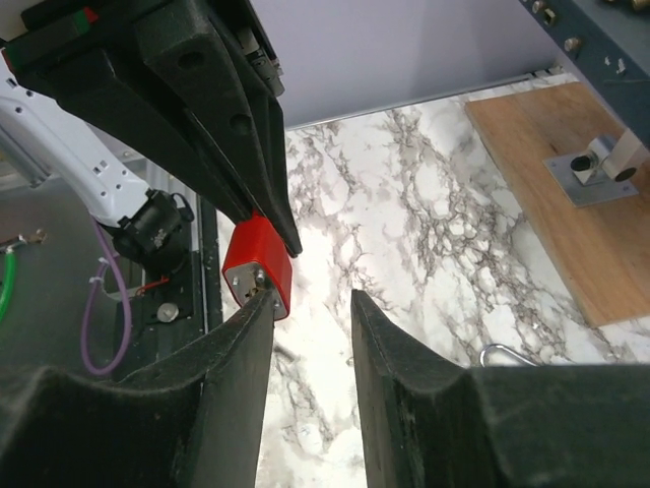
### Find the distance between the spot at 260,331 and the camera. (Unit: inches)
4.4

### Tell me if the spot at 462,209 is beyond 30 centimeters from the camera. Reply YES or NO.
YES

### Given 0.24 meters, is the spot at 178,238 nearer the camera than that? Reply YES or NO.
NO

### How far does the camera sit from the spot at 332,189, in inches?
26.1

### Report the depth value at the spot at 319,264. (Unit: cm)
58.7

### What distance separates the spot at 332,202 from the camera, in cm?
64.8

